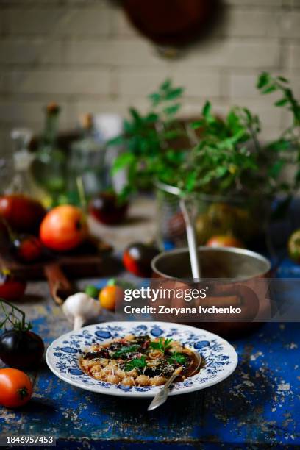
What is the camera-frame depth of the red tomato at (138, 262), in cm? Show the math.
Opposite edges: (122, 253), (158, 253)
Physical size parallel to the image plane ≈ 7.6 cm
Size in the image = 158 − 122 = 36 px
Focal length ≈ 580 px
Depth = focal length × physical size ÷ size in the image = 580 × 7.6 ÷ 36 = 122.4 cm
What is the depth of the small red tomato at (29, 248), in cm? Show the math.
Opposite edges: (14, 248), (42, 248)
Physical size parallel to the image plane ≈ 6.0 cm
Size in the image = 42 − 14 = 28 px
Depth = focal length × physical size ÷ size in the image = 580 × 6.0 ÷ 28 = 124.3 cm
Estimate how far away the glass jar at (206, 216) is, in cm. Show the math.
Opposite edges: (156, 214), (266, 217)
Physical size parallel to the image plane ≈ 25.5 cm
Size in the image = √((266 − 156)² + (217 − 214)²) = 110 px
Depth = focal length × physical size ÷ size in the image = 580 × 25.5 ÷ 110 = 134.5 cm
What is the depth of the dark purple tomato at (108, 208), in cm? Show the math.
Opposite edges: (88, 208), (128, 208)
Physical size parallel to the image plane ≈ 11.3 cm
Size in the image = 128 − 88 = 40 px
Depth = focal length × physical size ÷ size in the image = 580 × 11.3 ÷ 40 = 163.8 cm
